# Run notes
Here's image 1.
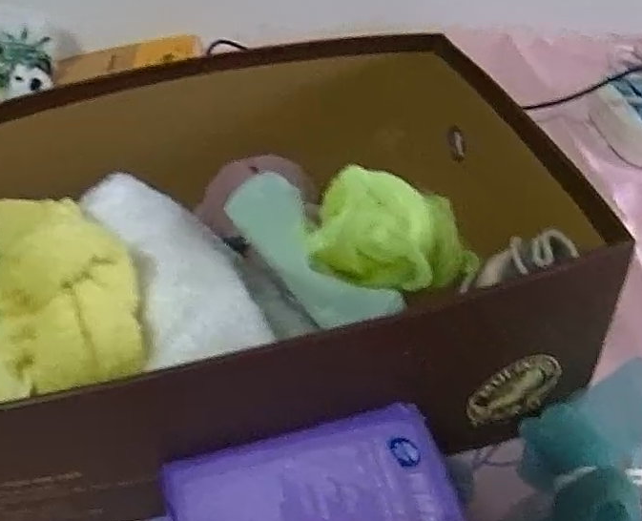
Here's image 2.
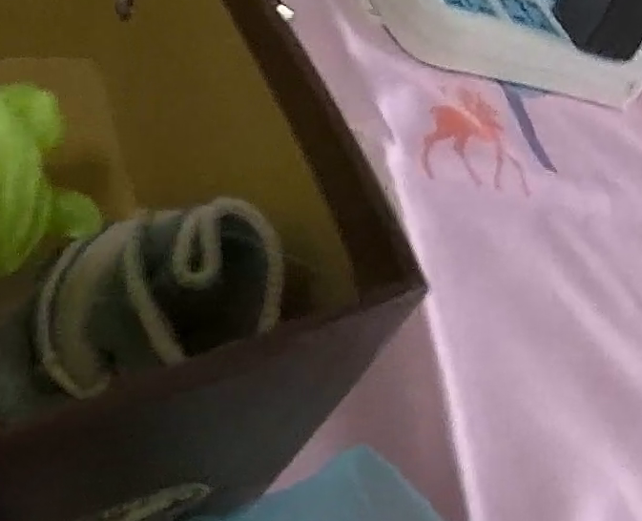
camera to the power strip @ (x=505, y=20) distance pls 354 mm
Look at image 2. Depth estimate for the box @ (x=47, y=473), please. 84 mm
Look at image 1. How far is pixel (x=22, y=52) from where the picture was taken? 557 mm
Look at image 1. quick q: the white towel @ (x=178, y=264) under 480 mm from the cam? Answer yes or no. yes
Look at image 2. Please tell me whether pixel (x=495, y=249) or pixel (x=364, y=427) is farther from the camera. pixel (x=495, y=249)
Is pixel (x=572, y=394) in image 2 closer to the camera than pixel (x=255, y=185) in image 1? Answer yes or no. yes
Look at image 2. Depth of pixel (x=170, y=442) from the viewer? 98 mm
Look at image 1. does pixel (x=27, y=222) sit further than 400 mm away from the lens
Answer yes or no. no
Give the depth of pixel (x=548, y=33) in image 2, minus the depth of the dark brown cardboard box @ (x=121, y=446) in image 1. 136 mm
